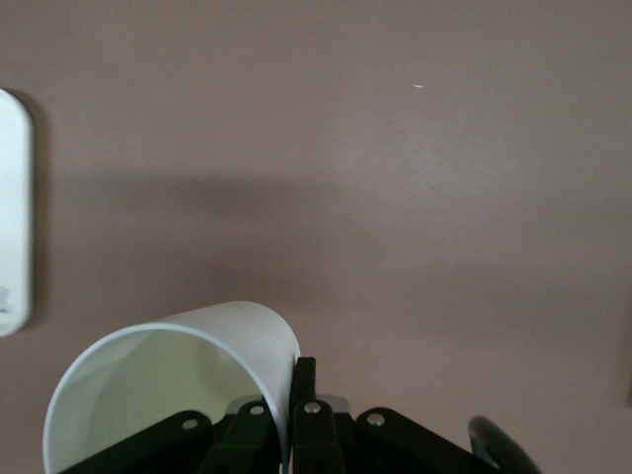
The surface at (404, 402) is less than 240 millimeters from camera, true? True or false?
False
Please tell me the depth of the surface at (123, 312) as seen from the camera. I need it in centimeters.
34.8 centimeters
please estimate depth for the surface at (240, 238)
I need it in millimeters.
334 millimeters
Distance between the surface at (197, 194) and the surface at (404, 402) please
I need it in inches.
10.5 inches
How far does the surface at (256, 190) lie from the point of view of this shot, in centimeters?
32.7 centimeters
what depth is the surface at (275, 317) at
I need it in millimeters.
202 millimeters
